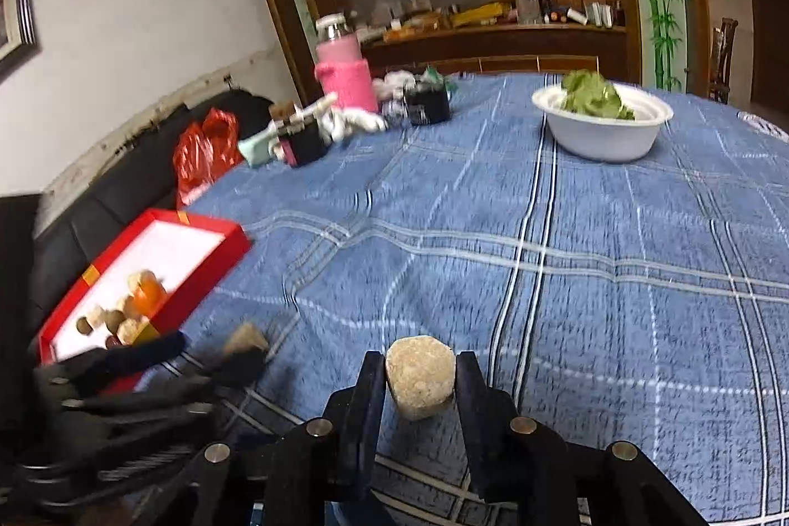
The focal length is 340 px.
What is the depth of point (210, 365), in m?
0.125
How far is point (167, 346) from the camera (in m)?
0.169
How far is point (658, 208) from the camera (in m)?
0.219
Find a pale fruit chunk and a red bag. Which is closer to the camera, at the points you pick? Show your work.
Pale fruit chunk: at (419, 364), depth ≈ 11.5 cm
Red bag: at (205, 152), depth ≈ 80.7 cm
Compare the depths: 11.5 < 80.7
Closer to the camera: pale fruit chunk
